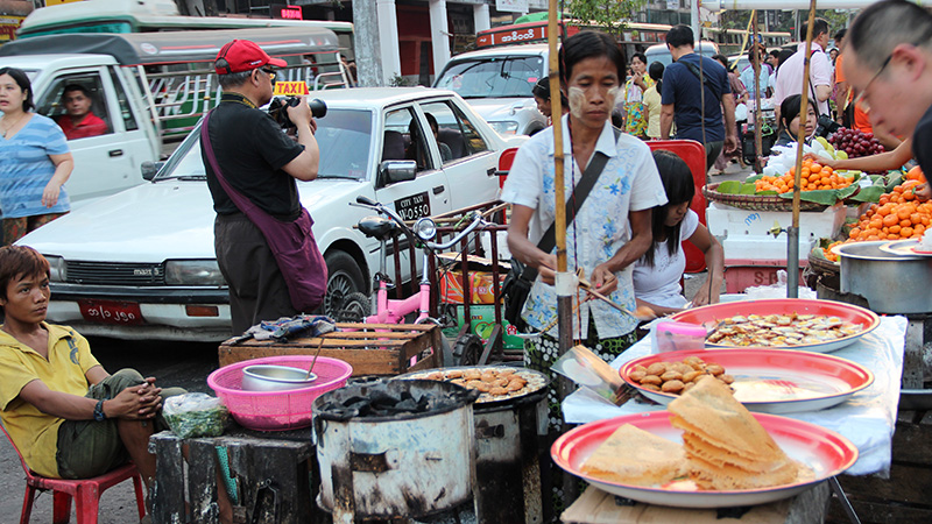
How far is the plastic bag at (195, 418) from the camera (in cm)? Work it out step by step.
Endpoints: (162, 414), (229, 414)
Actual size: about 22.5 cm
Apparent size = 229 - 162 = 67 px
Focal length: about 840 px
Depth = focal length * actual size / apparent size = 840 * 22.5 / 67 = 282.1 cm
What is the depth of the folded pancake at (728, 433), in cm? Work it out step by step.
Endpoints: (701, 378), (798, 481)
Actual size: about 30.7 cm
Apparent size = sqrt((798 - 701)^2 + (481 - 378)^2) = 141 px
Depth = focal length * actual size / apparent size = 840 * 30.7 / 141 = 182.9 cm
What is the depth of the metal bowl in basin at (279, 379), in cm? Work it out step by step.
Endpoints: (241, 378), (317, 378)
Actual size: about 26.1 cm
Apparent size = 317 - 241 = 76 px
Depth = focal length * actual size / apparent size = 840 * 26.1 / 76 = 288.5 cm
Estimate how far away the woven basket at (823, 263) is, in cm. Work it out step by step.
Endpoints: (808, 262), (839, 262)
Actual size: about 15.8 cm
Apparent size = 839 - 808 = 31 px
Depth = focal length * actual size / apparent size = 840 * 15.8 / 31 = 428.1 cm
